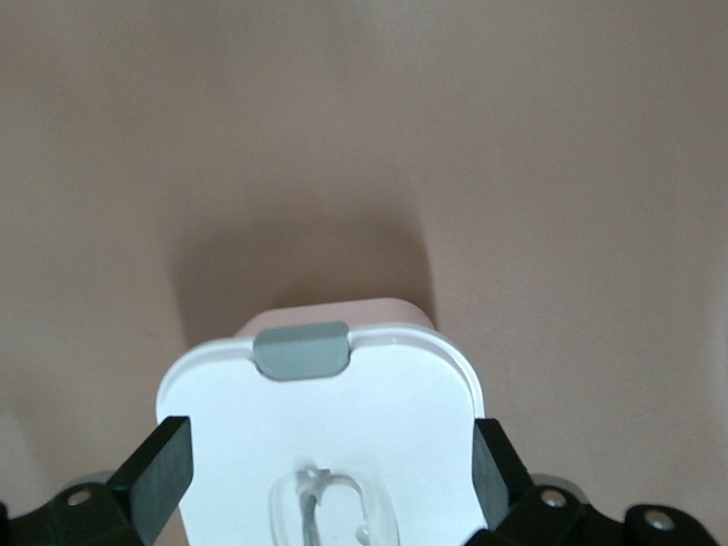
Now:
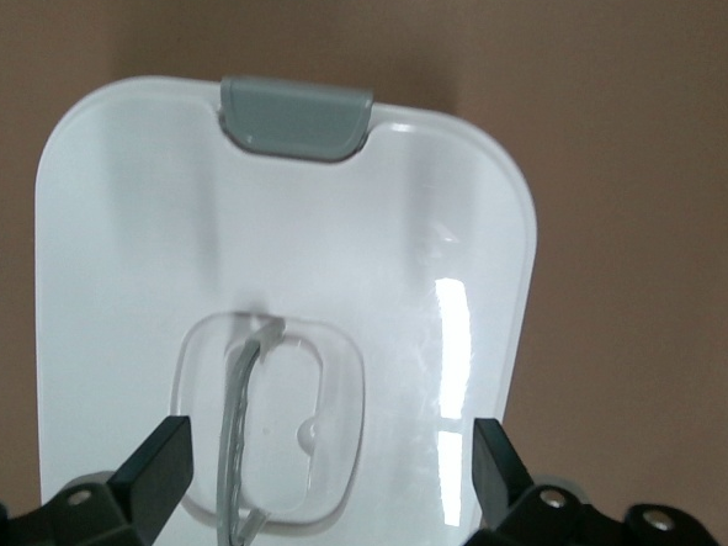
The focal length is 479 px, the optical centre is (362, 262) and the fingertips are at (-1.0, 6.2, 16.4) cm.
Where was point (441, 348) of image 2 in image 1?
[433, 467]
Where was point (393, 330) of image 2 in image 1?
[399, 462]
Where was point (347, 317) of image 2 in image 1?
[368, 460]
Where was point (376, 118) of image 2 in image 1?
[353, 342]
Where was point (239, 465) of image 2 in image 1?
out of view
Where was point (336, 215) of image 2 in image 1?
[344, 404]
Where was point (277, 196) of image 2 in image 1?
[304, 401]
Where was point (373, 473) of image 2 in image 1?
out of view
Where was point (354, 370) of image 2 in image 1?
[381, 490]
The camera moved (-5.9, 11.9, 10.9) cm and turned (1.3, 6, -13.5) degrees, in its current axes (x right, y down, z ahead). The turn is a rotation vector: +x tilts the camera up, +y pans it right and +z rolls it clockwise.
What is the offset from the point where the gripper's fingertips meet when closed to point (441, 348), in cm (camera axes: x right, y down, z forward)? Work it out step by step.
Match in image 1: (433, 467)
Lens distortion: small
Without the rotation = (433, 467) rotated by (-1.3, -6, 13.5) degrees = (332, 484)
Shift in y = 484 - 348 = 136 px
Pixels from centre = 484 - 262 = 222 px
Depth = (focal length · move down - pixels from centre · move ahead) / shift = (479 · 11.9 - 222 · 10.9) / 136 = (5700.1 - 2419.8) / 136 = 3280.3 / 136 = 24.1 cm
Right of the camera = (x - centre x) · depth / focal length = (441 - 362) · 24.1 / 479 = 4.0 cm
Down from the camera = (y - centre y) · depth / focal length = (348 - 262) · 24.1 / 479 = 4.3 cm
Offset = (right, down, depth) - fingertips = (4.0, 4.3, 24.1) - (-1.0, 6.2, 16.4) = (5.0, -1.9, 7.7) cm
Between the fingers? no
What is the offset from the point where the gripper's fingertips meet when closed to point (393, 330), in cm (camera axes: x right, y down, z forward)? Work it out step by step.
Match in image 1: (399, 462)
Lens distortion: small
Without the rotation = (399, 462) rotated by (-1.3, -6, 13.5) degrees = (300, 473)
Shift in y = 473 - 330 = 143 px
Pixels from centre = 473 - 262 = 211 px
Depth = (focal length · move down - pixels from centre · move ahead) / shift = (479 · 11.9 - 211 · 10.9) / 143 = (5700.1 - 2299.9) / 143 = 3400.2 / 143 = 23.8 cm
Right of the camera = (x - centre x) · depth / focal length = (393 - 362) · 23.8 / 479 = 1.5 cm
Down from the camera = (y - centre y) · depth / focal length = (330 - 262) · 23.8 / 479 = 3.4 cm
Offset = (right, down, depth) - fingertips = (1.5, 3.4, 23.8) - (-1.0, 6.2, 16.4) = (2.5, -2.8, 7.4) cm
Between the fingers? no
